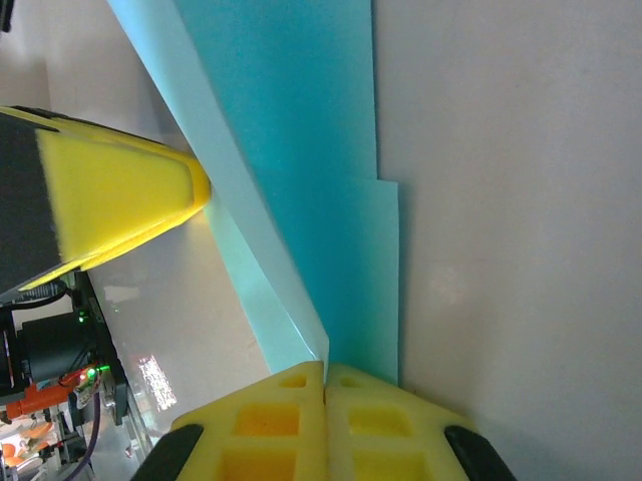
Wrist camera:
**Depth comparison between the spot at pixel 245,246 and the paper located at 301,119: which is farther? Use a full sentence.**
Of the spot at pixel 245,246 and the paper located at 301,119, the camera is farther from the spot at pixel 245,246.

**I need to know which of the spot at pixel 296,183 and the spot at pixel 201,214 is farther from the camera. Use a full sentence.**
Out of the spot at pixel 296,183 and the spot at pixel 201,214, the one further from the camera is the spot at pixel 201,214.

**At what distance from the camera does the spot at pixel 228,220 appear? Answer in cm. Use a full sentence.**
The spot at pixel 228,220 appears at a camera distance of 13.5 cm.

**Find which of the spot at pixel 29,151 and the spot at pixel 177,219 lies farther from the camera. Use a full sentence.**
As for the spot at pixel 29,151 and the spot at pixel 177,219, the farther away is the spot at pixel 177,219.

**Can you measure the paper located at 301,119 to the spot at pixel 245,246? Answer in cm. Reply in plain English.**
Straight-line distance, the paper located at 301,119 to the spot at pixel 245,246: 5.0 cm.

**Check whether the distance from the camera to the spot at pixel 62,234 exceeds 20 cm. (Y/N)**
N

